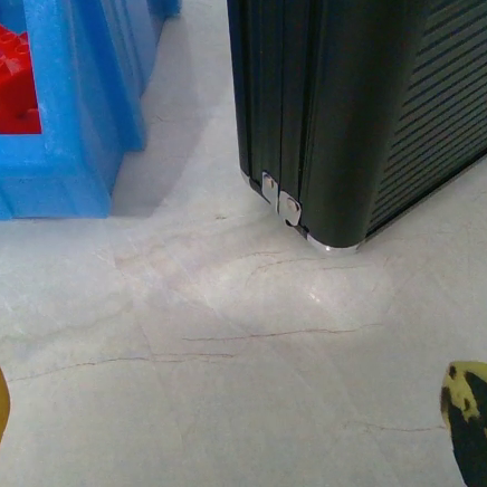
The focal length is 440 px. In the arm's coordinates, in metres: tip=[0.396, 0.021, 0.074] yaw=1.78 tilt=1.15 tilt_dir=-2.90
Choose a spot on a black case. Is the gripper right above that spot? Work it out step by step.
Black case: pixel (390, 85)
Spot straight below the gripper: (237, 452)
Offset right in the image ~ 0.044 m
Offset up in the image ~ 0.061 m
Image right, in the arm's axes = (cos(yaw), sin(yaw)) = (cos(1.78), sin(1.78)) = (-0.208, 0.978)
Image up, in the arm's axes = (-sin(yaw), cos(yaw)) = (-0.978, -0.208)
Move = offset right * image right + offset up * image up = 0.044 * (-0.208, 0.978) + 0.061 * (-0.978, -0.208) = (-0.069, 0.030) m
Target = tip + move = (0.396, 0.021) + (-0.069, 0.030) = (0.327, 0.051) m
Length of the move = sqrt((-0.069)**2 + 0.030**2) = 0.075 m
Lined up (within 0.02 m)? 0.075 >= 0.02, so no
